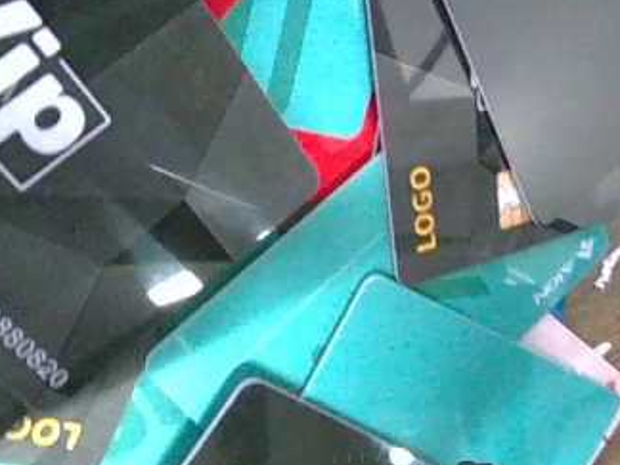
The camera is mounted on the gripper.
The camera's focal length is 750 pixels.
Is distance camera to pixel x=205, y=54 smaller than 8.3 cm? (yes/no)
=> No.
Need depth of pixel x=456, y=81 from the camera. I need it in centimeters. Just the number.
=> 12.7
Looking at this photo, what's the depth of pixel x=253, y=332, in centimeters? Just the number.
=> 12.4
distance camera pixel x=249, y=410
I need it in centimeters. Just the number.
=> 12.8
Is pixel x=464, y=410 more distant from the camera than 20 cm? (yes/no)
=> No.
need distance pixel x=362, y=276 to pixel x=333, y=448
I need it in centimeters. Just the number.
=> 3.4
